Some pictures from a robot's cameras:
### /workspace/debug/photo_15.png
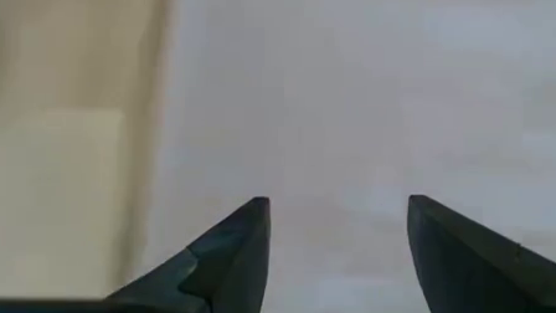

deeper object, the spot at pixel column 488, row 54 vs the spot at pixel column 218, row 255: spot at pixel column 488, row 54
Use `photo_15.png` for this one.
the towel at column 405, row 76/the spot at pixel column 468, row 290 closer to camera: spot at pixel column 468, row 290
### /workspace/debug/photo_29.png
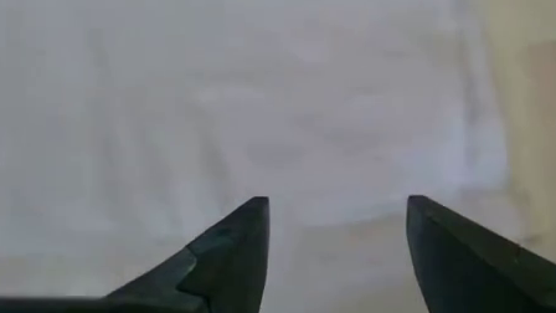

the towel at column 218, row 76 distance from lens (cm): 17
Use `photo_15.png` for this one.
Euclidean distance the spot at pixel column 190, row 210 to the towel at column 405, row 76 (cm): 12
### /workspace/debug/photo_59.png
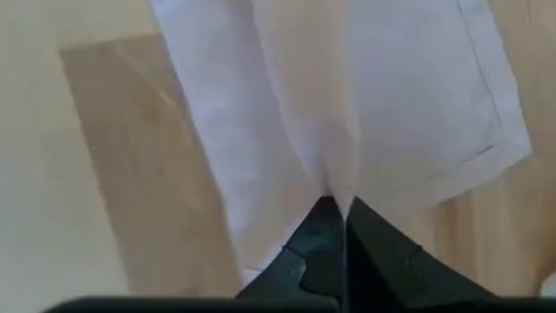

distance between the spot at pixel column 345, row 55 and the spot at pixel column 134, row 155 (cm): 9
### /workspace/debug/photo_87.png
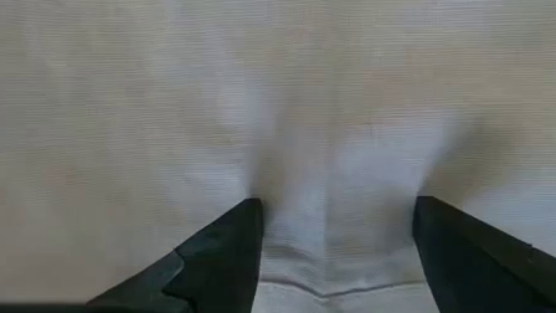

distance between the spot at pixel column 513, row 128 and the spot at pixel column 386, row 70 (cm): 3
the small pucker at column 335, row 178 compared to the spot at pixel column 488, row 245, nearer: spot at pixel column 488, row 245
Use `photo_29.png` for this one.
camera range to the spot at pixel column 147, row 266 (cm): 16
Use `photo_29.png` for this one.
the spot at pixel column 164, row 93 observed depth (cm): 16
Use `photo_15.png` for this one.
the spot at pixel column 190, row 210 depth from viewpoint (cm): 18
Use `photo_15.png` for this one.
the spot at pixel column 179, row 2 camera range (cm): 20
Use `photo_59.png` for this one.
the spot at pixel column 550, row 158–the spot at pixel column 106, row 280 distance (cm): 21
